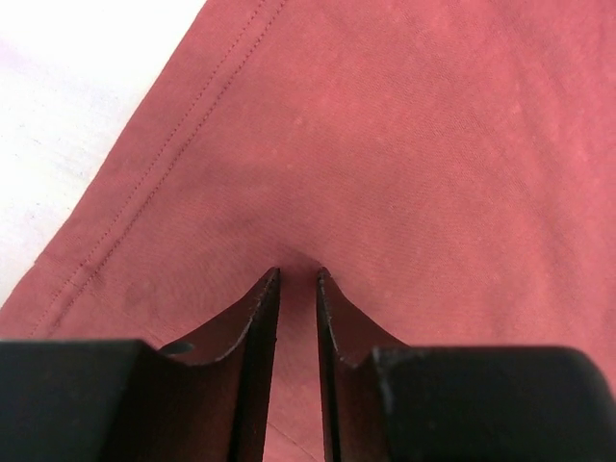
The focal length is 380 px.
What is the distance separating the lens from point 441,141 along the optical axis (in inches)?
5.88

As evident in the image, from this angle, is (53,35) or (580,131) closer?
(53,35)

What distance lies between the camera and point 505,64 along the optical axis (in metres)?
0.145

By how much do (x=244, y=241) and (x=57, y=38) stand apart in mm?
95

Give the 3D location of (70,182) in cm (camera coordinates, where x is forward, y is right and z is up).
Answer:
(13.9, -9.1, 1.9)

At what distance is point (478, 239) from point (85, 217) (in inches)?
6.26

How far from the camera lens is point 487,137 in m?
0.150

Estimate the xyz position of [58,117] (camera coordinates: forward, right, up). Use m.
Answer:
(0.133, -0.092, 0.042)

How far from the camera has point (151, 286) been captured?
15.0 centimetres

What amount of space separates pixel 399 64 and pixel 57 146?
0.131 m

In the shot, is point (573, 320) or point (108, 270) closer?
point (108, 270)

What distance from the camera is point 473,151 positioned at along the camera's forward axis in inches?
5.94

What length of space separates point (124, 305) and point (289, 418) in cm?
8.6

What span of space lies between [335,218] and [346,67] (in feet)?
0.187

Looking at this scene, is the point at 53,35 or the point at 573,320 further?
the point at 573,320

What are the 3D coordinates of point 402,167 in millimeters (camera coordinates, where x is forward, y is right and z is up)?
(150, 35, 26)

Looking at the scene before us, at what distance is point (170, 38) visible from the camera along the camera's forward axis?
12.9cm

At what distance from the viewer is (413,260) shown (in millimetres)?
159

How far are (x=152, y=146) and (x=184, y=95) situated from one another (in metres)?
0.022

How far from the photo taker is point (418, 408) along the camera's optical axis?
1.27 inches

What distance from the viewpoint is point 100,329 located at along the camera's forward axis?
0.497 ft
